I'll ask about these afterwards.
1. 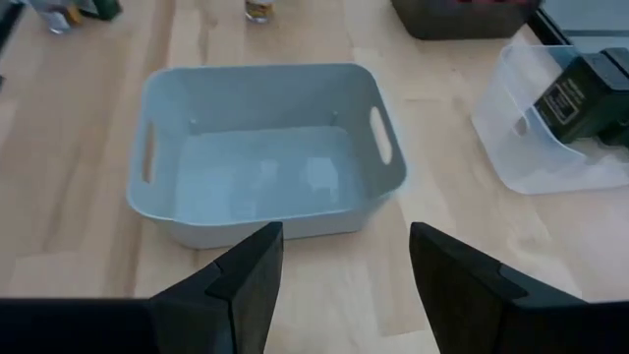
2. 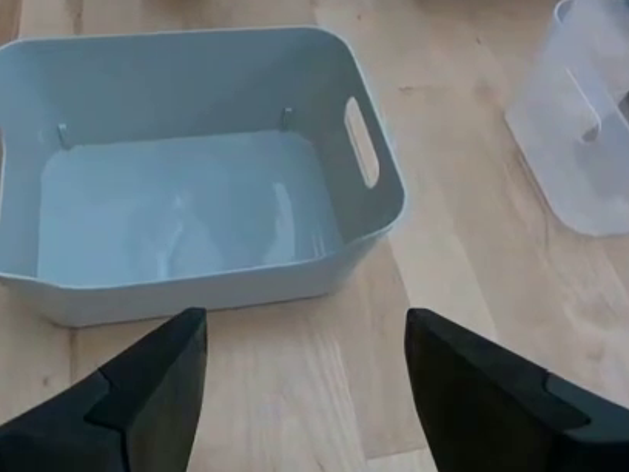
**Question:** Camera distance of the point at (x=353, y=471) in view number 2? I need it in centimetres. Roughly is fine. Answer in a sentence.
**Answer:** The range from the camera to the point at (x=353, y=471) in view number 2 is 25 cm.

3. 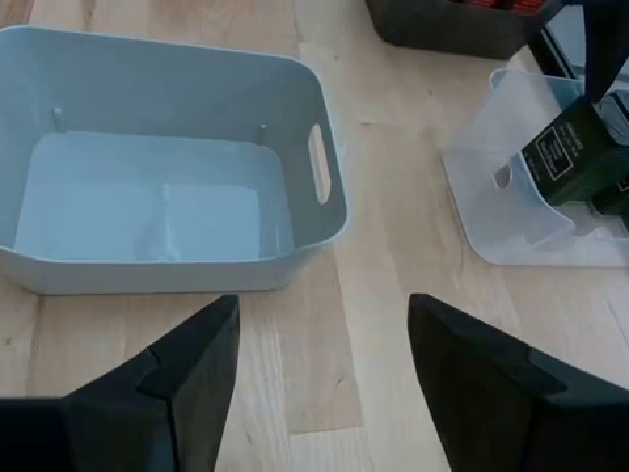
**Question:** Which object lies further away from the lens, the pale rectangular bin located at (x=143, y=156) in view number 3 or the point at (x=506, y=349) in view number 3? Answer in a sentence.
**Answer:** Checking the pale rectangular bin located at (x=143, y=156) in view number 3 against the point at (x=506, y=349) in view number 3, the farther from the camera turns out to be the pale rectangular bin located at (x=143, y=156) in view number 3.

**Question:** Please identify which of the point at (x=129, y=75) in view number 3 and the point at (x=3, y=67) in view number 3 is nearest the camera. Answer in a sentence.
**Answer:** Depth-wise, of the point at (x=129, y=75) in view number 3 and the point at (x=3, y=67) in view number 3, the nearer is the point at (x=3, y=67) in view number 3.

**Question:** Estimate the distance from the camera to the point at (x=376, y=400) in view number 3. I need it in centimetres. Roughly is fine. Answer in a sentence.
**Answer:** Relative to the camera, the point at (x=376, y=400) in view number 3 sits at a depth of 27 cm.

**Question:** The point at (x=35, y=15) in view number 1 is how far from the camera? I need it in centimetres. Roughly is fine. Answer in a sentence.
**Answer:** Looking through the camera, the point at (x=35, y=15) in view number 1 is about 40 cm away.

